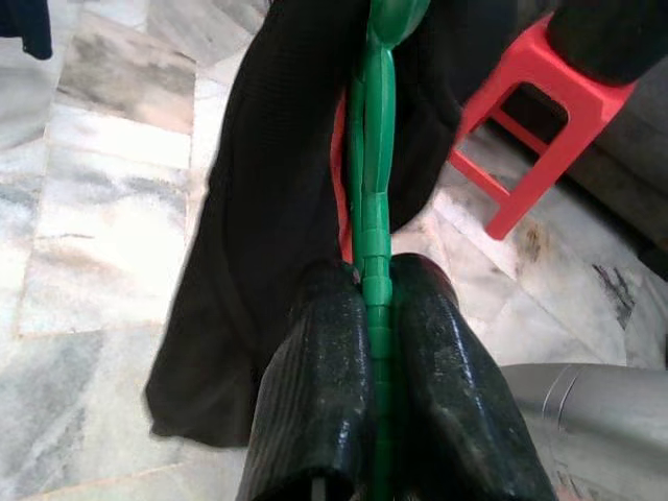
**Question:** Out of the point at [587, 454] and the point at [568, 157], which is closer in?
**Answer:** point at [587, 454]

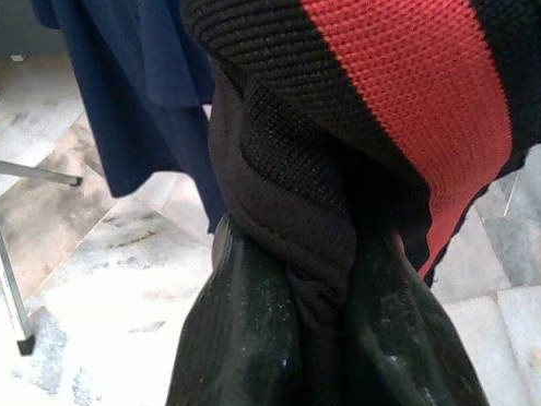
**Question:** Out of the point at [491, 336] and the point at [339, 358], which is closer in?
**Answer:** point at [339, 358]

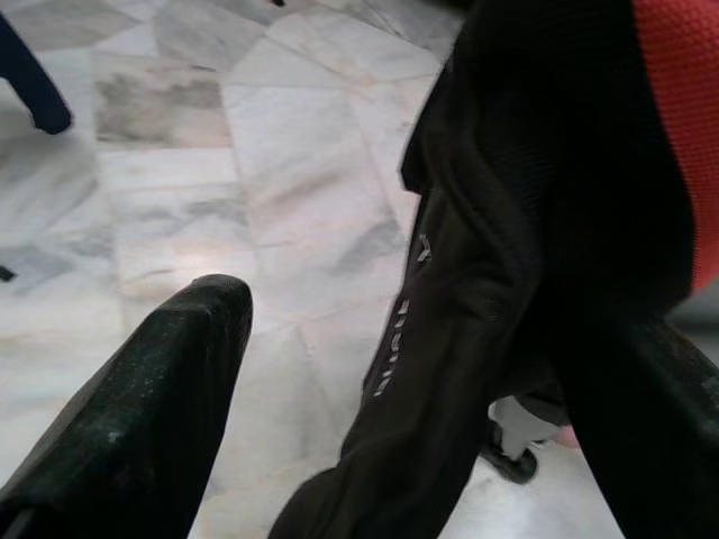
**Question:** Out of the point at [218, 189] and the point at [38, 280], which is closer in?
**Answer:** point at [38, 280]

